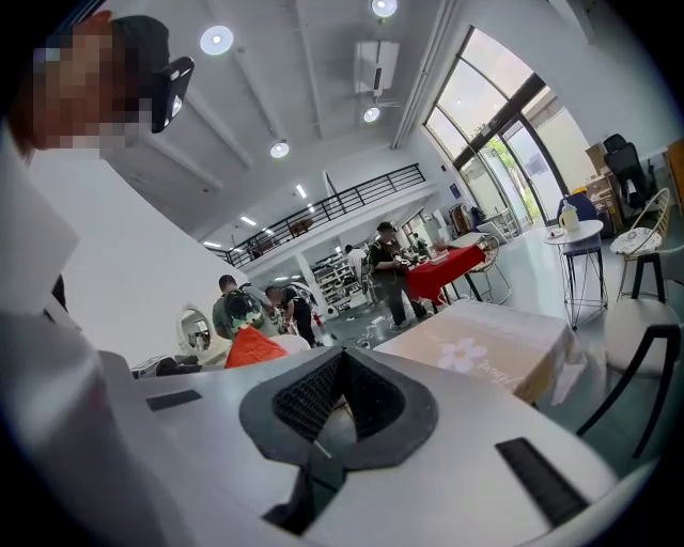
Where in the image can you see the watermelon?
[254, 349]

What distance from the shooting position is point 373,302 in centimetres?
432.5

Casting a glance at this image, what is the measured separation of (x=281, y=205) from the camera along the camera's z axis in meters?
7.26

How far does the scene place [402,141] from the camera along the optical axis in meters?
4.80

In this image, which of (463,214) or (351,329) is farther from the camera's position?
(463,214)

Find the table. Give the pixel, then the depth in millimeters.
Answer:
(481, 354), 408 millimeters

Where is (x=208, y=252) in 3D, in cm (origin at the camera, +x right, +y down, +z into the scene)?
(-240.1, -26.5, 239.1)

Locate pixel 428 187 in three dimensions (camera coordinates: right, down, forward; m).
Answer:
(2.813, -2.683, 4.755)

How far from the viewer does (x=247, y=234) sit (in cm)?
809.4

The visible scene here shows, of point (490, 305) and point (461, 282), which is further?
point (461, 282)

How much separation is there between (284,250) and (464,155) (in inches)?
233.59

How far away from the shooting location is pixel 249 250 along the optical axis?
17.450 feet

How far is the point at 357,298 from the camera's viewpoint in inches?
227.10

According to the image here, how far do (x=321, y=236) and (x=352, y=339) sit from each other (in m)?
3.24

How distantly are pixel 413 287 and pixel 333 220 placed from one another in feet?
11.45

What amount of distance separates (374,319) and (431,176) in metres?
4.96

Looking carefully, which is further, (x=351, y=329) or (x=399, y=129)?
(x=399, y=129)

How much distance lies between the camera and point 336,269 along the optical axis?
5310 millimetres

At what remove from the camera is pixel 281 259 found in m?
4.97
